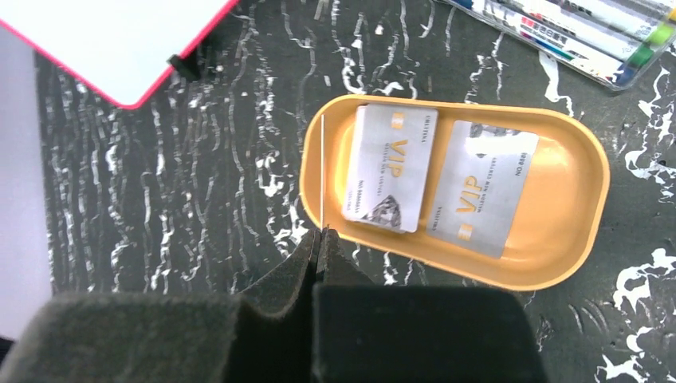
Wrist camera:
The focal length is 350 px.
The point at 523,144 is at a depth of 21.9 cm.
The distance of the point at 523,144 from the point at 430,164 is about 6.2 cm.
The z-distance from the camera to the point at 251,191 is 35.8 cm.
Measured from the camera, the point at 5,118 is 62.6 cm away.
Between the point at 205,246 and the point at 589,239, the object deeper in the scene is the point at 205,246.
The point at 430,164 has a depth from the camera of 25.2 cm.
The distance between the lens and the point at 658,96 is 18.9 cm.
